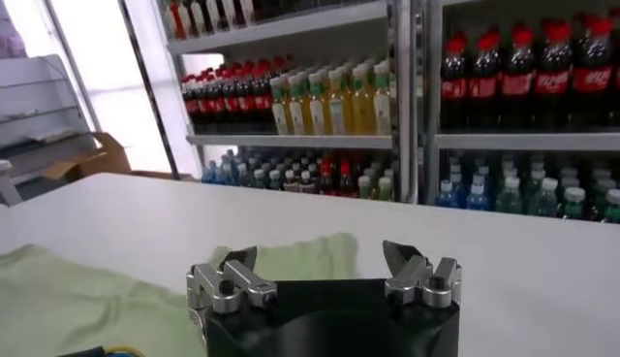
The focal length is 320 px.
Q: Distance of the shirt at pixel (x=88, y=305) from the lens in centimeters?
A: roughly 34 cm
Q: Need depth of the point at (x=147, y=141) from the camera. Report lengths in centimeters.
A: roughly 255 cm
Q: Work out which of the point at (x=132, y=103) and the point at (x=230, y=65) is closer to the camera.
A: the point at (x=230, y=65)
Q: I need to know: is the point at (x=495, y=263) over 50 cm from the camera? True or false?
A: false
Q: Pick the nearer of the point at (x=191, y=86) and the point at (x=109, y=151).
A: the point at (x=191, y=86)
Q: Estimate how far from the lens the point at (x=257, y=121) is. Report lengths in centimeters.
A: roughly 117 cm
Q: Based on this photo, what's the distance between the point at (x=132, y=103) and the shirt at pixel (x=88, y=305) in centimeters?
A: roughly 252 cm
